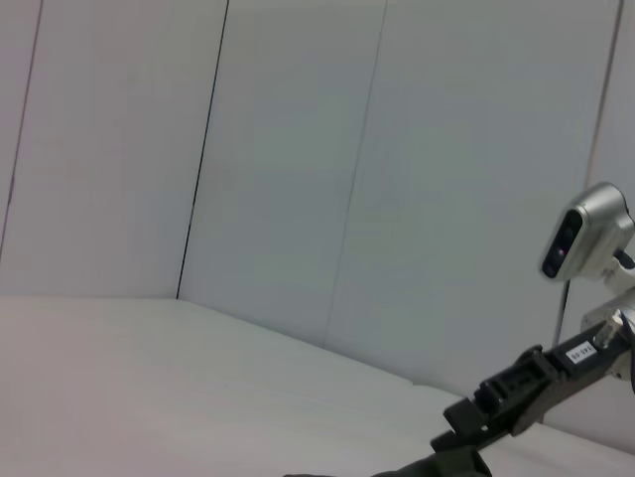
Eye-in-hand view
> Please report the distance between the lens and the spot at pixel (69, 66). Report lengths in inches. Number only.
40.7
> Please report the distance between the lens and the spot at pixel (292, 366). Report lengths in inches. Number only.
35.6
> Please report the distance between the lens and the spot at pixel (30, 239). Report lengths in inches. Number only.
40.6
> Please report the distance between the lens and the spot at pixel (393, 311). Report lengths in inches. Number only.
40.0
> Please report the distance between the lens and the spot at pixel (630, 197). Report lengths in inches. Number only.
32.2
